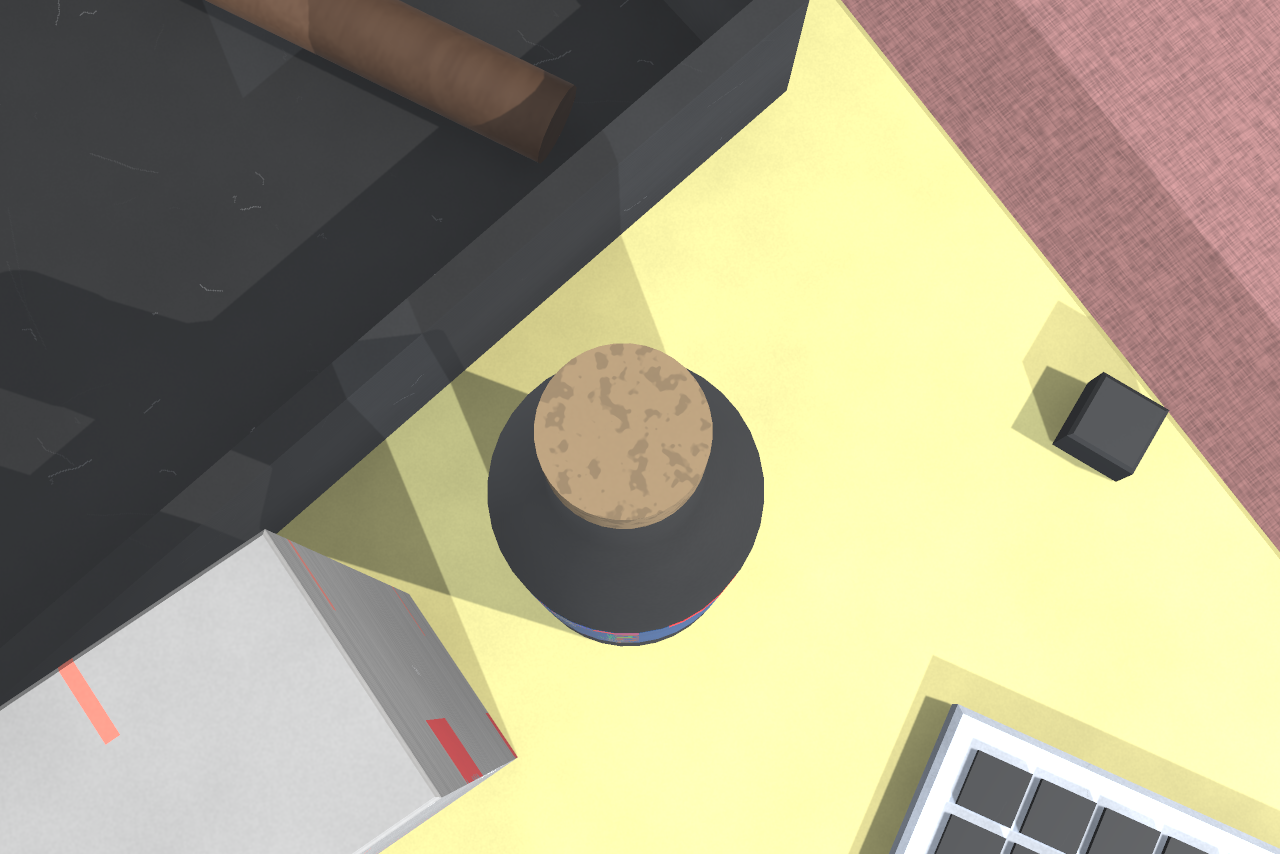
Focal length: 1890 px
Say the depth of the cube @ <1110, 427>. (in cm) Answer: 52.9 cm.
Camera distance of the bottle @ <625, 494>? (in cm) Answer: 31.5 cm.
Length of the straight line joining the bottle @ <625, 494> and the cube @ <1110, 427>? (in cm) Answer: 25.3 cm.
How much distance separates the camera from the spot at <23, 58>? (in cm) Answer: 56.2 cm.
Estimate the true distance between the spot at <510, 196> and the spot at <538, 170>. (in cm) Answer: 1.1 cm.
